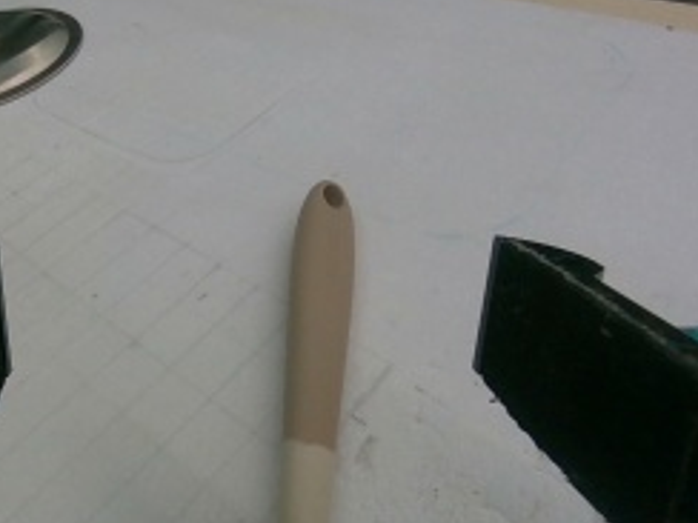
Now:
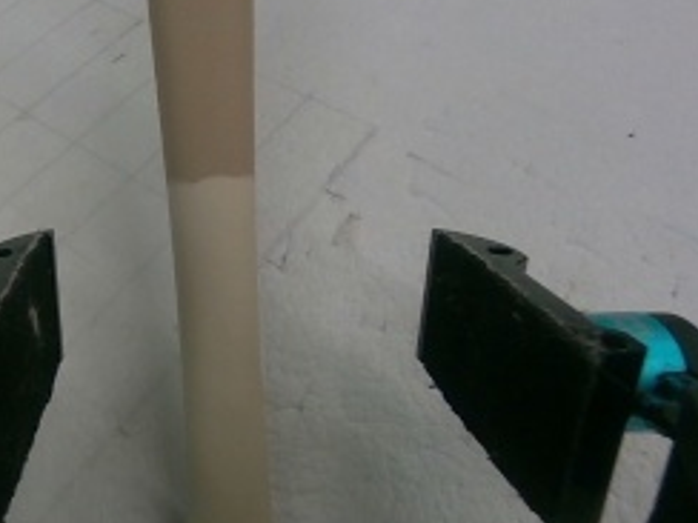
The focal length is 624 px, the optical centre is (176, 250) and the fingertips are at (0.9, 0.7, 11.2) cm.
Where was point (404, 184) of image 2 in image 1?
[412, 413]
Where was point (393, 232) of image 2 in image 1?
[400, 455]
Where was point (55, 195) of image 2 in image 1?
[157, 412]
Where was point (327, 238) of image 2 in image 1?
[351, 456]
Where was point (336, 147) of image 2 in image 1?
[361, 380]
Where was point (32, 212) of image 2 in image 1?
[138, 425]
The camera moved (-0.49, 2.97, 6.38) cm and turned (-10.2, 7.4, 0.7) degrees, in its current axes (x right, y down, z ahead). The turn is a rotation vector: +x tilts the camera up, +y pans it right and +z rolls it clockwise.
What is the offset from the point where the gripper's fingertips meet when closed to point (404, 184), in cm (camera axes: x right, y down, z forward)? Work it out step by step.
Same point in image 1: (412, 413)
Lens distortion: small
With the camera's turn undone = (412, 413) rotated by (10.2, -7.4, -0.7) degrees = (319, 292)
Disparity in y = 292 − 184 = 108 px
Pixels from centre = 292 − 250 = 42 px
Depth = (focal length × move down − pixels from centre × move ahead) ÷ disparity = (624 × 2.97 − 42 × 6.38) ÷ 108 = (1853.28 − 267.96) ÷ 108 = 1585.32 ÷ 108 = 14.7 cm
Right of the camera = (x − centre x) × depth ÷ focal length = (404 − 176) × 14.7 ÷ 624 = 5.4 cm
Down from the camera = (y − centre y) × depth ÷ focal length = (184 − 250) × 14.7 ÷ 624 = -1.6 cm
From the fingertips = (right, down, depth) − fingertips = (5.4, -1.6, 14.7) − (0.9, 0.7, 11.2) = (4.5, -2.3, 3.5) cm
Between the fingers? no
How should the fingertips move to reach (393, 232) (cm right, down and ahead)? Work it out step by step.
Same point in image 1: (400, 455)
Lens distortion: small
With the camera's turn undone = (400, 455) rotated by (10.2, -7.4, -0.7) degrees = (307, 330)
Disparity in y = 330 − 232 = 98 px
Pixels from centre = 330 − 250 = 80 px
Depth = (focal length × move down − pixels from centre × move ahead) ÷ disparity = (624 × 2.97 − 80 × 6.38) ÷ 98 = (1853.28 − 510.4) ÷ 98 = 1342.88 ÷ 98 = 13.7 cm
Right of the camera = (x − centre x) × depth ÷ focal length = (393 − 176) × 13.7 ÷ 624 = 4.8 cm
Down from the camera = (y − centre y) × depth ÷ focal length = (232 − 250) × 13.7 ÷ 624 = -0.4 cm
From the fingertips = (right, down, depth) − fingertips = (4.8, -0.4, 13.7) − (0.9, 0.7, 11.2) = (3.9, -1.1, 2.5) cm
Between the fingers? no
